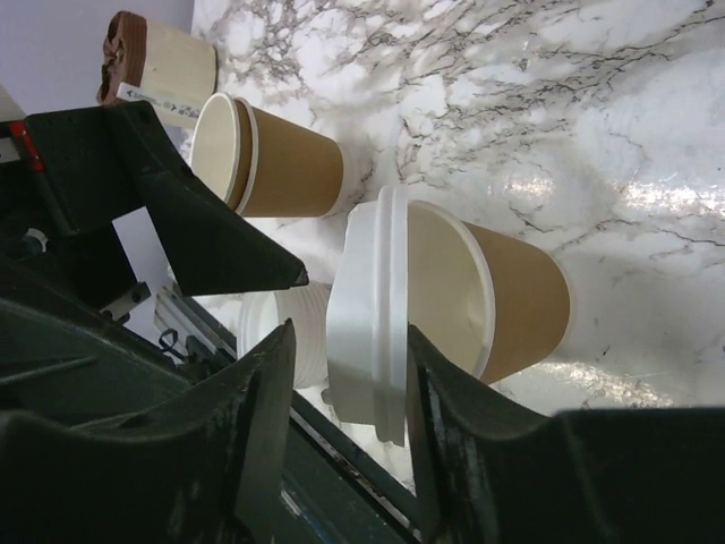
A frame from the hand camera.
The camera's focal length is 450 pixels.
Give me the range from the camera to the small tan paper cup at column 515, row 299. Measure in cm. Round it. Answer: roughly 17 cm
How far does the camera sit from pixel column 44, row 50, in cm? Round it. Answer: roughly 61 cm
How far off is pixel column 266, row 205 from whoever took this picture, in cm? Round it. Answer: roughly 32 cm
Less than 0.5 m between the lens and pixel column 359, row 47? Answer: yes
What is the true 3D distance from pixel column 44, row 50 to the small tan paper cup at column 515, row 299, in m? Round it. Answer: roughly 0.73 m
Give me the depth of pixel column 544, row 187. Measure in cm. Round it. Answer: roughly 23 cm
